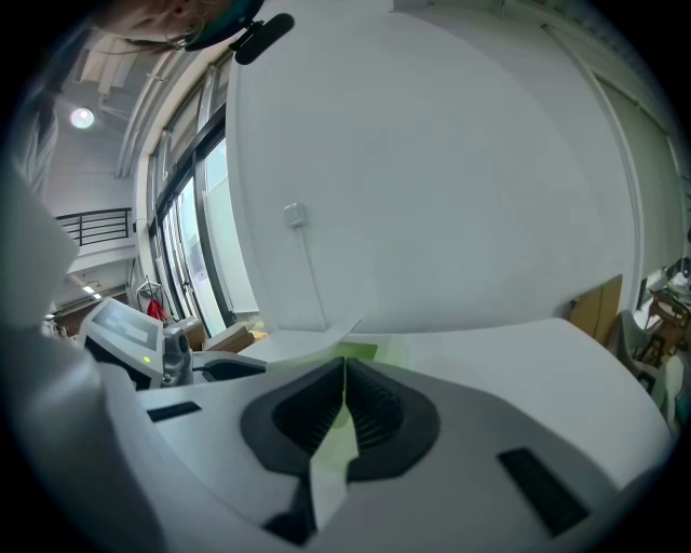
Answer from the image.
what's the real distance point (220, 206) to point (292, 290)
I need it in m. 1.288 metres
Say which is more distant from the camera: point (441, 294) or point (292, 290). point (292, 290)
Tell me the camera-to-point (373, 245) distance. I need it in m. 0.554 metres
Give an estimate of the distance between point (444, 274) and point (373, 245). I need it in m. 0.261 metres
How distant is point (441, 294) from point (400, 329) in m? 0.199 metres
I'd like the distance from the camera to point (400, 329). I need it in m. 0.582 metres
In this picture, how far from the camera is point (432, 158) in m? 0.427 metres
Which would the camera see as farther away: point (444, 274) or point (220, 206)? point (220, 206)
